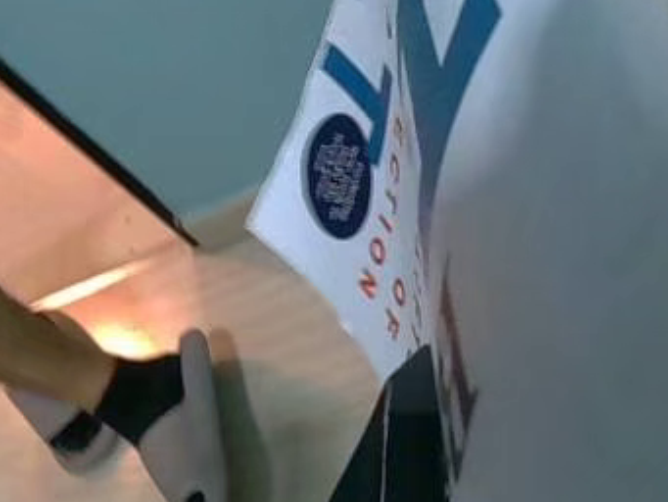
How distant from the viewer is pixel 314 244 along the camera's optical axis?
169 millimetres

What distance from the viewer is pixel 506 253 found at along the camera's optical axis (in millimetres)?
63

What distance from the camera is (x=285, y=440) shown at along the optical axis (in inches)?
38.48

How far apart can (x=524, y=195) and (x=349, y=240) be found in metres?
0.10

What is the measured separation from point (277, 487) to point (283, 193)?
32.56 inches

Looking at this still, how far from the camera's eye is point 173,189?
1.04 m

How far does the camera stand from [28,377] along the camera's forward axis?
0.88 meters

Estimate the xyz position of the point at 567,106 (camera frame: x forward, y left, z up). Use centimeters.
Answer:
(5.9, -1.8, 1.1)

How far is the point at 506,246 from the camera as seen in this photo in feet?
0.21

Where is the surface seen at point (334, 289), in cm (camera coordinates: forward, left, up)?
(17.1, 0.0, -0.8)

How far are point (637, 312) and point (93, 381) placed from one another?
92.6 cm

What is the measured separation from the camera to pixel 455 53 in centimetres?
7.7

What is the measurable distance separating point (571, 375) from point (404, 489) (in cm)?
2.7

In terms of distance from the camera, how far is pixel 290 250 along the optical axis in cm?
17.3

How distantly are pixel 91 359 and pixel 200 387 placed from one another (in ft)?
0.41

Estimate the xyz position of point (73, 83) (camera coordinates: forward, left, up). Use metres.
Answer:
(0.919, 0.285, 0.185)

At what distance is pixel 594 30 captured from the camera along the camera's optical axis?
0.06m
